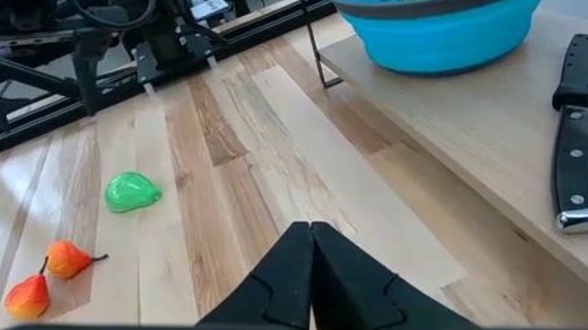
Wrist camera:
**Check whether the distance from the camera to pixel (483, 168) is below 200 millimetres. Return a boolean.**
false

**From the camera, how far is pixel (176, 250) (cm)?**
Its depth is about 36.2 centimetres.

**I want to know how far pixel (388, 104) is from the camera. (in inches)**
I'd estimate 14.2 inches.

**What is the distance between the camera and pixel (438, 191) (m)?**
The camera is 0.337 metres from pixel (438, 191).

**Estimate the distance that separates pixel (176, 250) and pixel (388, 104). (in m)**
Looks like 0.218 metres.

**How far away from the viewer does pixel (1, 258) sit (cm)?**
It's about 42.0 centimetres away.

